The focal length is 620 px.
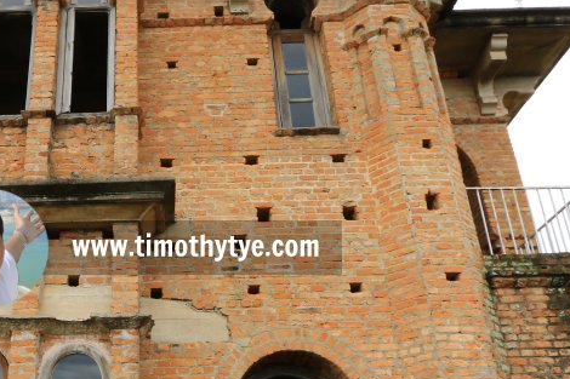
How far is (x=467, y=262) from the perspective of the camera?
8018mm

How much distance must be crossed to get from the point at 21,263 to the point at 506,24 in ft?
29.3

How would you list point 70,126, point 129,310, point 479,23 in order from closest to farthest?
1. point 129,310
2. point 70,126
3. point 479,23

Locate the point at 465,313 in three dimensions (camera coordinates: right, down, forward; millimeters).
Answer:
(1948, 1423, 7608)

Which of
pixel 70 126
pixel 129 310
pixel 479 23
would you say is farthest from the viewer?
pixel 479 23

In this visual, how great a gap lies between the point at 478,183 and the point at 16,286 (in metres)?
7.98

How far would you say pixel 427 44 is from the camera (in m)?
9.99

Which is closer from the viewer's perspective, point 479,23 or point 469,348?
point 469,348

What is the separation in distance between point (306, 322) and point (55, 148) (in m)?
3.87

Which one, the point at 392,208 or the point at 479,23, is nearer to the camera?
the point at 392,208

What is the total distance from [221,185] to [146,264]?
154 centimetres

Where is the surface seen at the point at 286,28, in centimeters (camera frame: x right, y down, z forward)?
(-6, -270, 1117)

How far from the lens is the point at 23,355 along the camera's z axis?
628 centimetres

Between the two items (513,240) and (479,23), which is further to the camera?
(479,23)

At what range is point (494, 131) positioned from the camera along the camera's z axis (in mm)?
12103

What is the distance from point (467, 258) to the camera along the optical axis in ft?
26.4

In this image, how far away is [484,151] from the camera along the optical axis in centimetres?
1187

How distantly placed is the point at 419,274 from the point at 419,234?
1.76 feet

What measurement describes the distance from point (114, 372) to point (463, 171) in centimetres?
778

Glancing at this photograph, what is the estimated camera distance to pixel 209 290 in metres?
7.54

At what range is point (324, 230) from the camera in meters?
8.31

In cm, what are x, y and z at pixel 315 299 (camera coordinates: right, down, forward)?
(34, 135, 777)

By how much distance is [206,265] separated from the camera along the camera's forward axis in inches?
304
